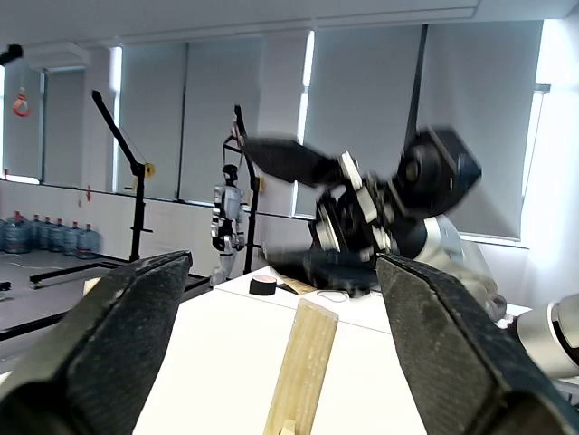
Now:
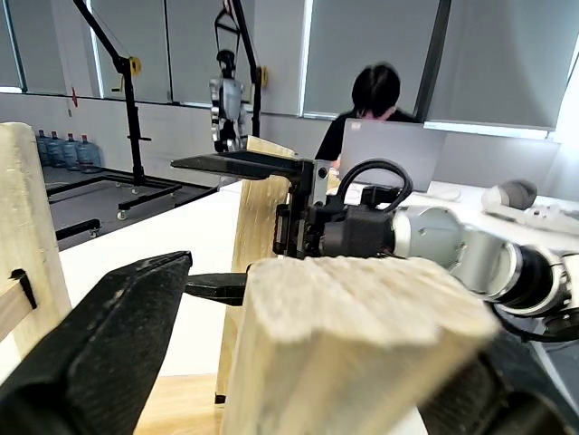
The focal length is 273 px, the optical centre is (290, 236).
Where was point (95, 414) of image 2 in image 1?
on the gripper
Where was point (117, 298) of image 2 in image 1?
on the gripper
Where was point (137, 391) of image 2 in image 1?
on the gripper
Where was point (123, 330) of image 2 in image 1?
on the gripper
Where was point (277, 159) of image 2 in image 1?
moved
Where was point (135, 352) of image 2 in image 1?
on the gripper
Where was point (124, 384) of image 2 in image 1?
on the gripper
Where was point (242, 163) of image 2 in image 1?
moved
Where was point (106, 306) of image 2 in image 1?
on the gripper
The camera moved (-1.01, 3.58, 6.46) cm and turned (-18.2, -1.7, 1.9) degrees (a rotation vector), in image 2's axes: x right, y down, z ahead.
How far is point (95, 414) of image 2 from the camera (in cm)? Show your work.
In image 1: it moves with the camera, so can't triangulate
Estimated depth ≈ 5.2 cm
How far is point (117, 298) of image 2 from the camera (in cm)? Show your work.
In image 1: it moves with the camera, so can't triangulate
Estimated depth ≈ 6.1 cm
